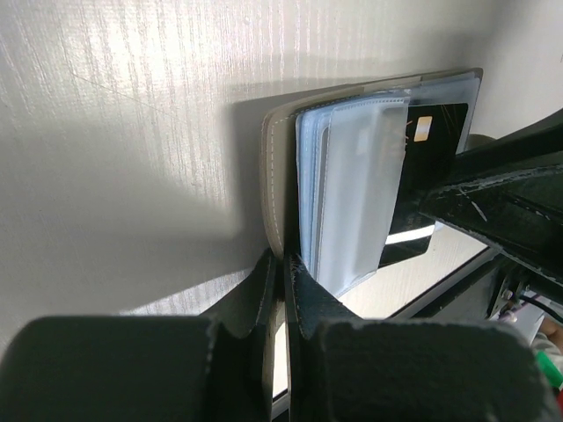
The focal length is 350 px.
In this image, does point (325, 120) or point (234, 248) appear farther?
point (234, 248)

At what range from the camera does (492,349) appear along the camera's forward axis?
32 millimetres

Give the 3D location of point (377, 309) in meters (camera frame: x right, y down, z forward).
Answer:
(0.061, 0.060, 0.224)

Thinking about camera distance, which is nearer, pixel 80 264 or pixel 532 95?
pixel 80 264

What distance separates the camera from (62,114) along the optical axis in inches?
3.28

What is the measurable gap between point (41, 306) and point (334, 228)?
96 millimetres

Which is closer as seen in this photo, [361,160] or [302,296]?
[302,296]

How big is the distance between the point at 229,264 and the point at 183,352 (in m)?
0.105

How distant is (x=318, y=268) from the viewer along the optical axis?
130 mm

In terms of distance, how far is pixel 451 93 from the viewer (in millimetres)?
141

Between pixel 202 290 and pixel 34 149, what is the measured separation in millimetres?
74

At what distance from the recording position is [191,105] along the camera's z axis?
101mm

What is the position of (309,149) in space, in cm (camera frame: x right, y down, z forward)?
(0.7, -2.0, 10.1)

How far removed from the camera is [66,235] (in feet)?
0.312

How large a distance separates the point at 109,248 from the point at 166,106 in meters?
0.046

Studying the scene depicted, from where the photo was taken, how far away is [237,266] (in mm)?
139

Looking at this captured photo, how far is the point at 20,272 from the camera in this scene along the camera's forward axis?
9.3 cm
